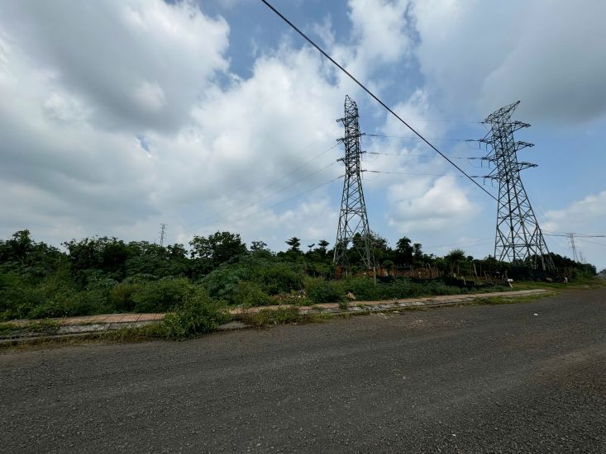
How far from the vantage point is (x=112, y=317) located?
5.73 m

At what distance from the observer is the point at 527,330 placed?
6.14 m

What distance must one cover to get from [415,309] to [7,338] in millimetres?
9657

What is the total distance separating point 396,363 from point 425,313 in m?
5.17

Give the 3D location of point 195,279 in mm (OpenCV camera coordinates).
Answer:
(-4024, 1966, 9977)

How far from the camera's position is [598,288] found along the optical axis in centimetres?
2217

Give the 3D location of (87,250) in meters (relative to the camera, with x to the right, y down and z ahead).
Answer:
(-7.49, 0.82, 9.25)

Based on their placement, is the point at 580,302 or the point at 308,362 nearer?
the point at 308,362

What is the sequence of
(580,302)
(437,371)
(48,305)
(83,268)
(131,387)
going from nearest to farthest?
(131,387) → (437,371) → (48,305) → (83,268) → (580,302)

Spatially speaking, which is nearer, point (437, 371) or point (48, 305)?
point (437, 371)

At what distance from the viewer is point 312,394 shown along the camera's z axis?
9.42ft

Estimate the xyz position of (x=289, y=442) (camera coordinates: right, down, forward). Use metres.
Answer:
(-0.10, 1.71, 2.11)

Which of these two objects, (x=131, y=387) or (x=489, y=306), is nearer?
(x=131, y=387)

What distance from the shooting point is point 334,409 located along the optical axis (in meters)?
2.59

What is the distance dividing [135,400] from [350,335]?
3796 mm

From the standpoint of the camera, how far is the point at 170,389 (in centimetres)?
296

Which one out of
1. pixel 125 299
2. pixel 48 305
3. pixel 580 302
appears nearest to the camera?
pixel 48 305

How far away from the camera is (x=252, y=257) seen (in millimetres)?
11094

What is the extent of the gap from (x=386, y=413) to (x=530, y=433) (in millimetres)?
1191

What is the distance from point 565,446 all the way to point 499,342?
133 inches

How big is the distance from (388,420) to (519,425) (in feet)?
3.90

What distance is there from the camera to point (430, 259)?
88.3ft

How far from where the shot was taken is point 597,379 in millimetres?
3504
